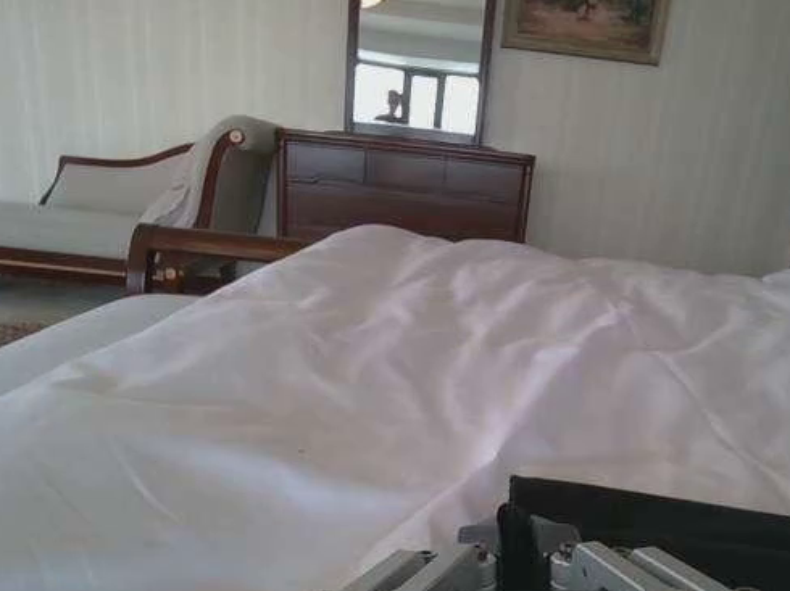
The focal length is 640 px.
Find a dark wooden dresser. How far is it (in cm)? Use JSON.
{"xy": [340, 181], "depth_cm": 285.1}
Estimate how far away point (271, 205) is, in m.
3.084
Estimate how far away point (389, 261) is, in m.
1.053
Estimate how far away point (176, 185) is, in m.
2.760
